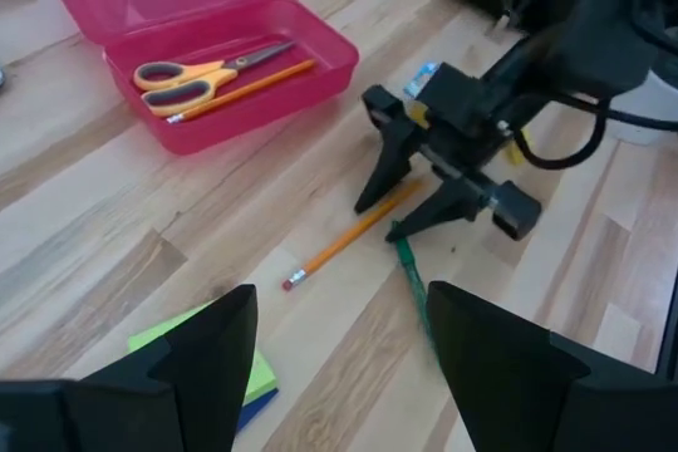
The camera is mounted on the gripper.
| finger-to-orange pencil located at <403, 193> gap | 0.307 m. |
| approach-axis distance from the fingertips to the yellow-handled scissors | 0.326 m. |
| the yellow-handled scissors left-right relation to gripper | Left. |
